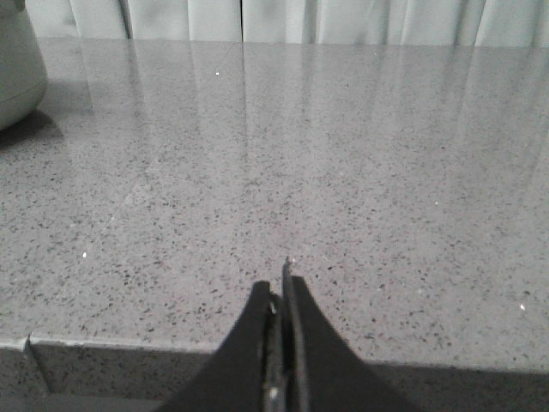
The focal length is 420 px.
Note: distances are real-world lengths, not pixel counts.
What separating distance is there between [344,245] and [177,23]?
0.608 meters

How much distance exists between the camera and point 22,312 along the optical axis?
7.77 inches

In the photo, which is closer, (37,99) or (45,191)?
(45,191)

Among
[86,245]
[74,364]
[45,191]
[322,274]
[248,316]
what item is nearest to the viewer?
[248,316]

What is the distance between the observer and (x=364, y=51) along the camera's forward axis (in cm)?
66.7

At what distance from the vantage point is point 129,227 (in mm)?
256

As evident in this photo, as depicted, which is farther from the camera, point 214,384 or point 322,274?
point 322,274

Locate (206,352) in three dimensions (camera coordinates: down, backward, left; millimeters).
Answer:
(66, -180, 28)

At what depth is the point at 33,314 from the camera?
19.6 cm

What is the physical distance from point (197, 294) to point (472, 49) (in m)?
0.658

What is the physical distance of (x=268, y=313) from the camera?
95 mm

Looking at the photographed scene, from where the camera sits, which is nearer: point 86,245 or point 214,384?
point 214,384

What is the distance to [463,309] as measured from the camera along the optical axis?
201 mm

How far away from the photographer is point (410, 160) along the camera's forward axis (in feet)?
1.101

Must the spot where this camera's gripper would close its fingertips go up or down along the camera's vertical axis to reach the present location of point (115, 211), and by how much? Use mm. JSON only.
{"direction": "up", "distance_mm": 22}

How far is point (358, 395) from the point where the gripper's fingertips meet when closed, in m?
0.053

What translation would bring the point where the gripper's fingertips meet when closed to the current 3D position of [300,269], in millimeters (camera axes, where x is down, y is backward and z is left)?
(7, -107, -12)

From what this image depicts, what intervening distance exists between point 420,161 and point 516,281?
0.446 ft

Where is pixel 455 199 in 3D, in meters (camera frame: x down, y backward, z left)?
(0.002, -0.286, -0.124)

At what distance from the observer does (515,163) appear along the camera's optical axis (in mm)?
332

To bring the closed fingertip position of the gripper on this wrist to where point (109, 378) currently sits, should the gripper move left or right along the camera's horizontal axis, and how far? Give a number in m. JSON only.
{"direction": "left", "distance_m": 0.076}

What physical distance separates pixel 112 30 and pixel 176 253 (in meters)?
0.624

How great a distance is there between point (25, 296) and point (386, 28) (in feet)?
2.179

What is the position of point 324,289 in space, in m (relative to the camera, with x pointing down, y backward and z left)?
(0.047, -0.211, -0.026)

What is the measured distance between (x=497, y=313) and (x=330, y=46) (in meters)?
0.581

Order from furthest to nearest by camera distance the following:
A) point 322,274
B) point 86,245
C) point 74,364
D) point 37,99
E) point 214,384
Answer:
point 37,99 → point 86,245 → point 322,274 → point 74,364 → point 214,384

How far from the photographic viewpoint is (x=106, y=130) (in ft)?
1.265
